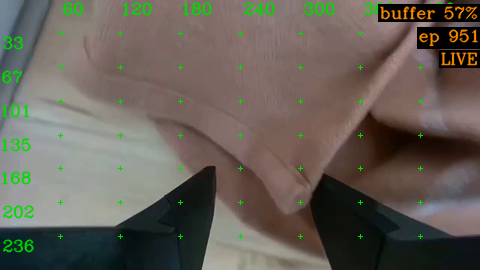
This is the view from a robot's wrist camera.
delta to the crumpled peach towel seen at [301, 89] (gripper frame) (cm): right: 2, up: 4, forward: 2
